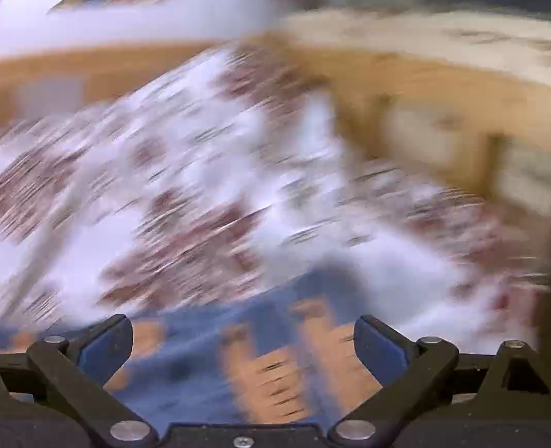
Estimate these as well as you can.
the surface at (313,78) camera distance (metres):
0.592
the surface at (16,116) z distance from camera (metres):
0.573
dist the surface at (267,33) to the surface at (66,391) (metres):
0.757
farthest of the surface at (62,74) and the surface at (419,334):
surface at (62,74)
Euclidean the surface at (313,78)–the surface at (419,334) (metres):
0.495
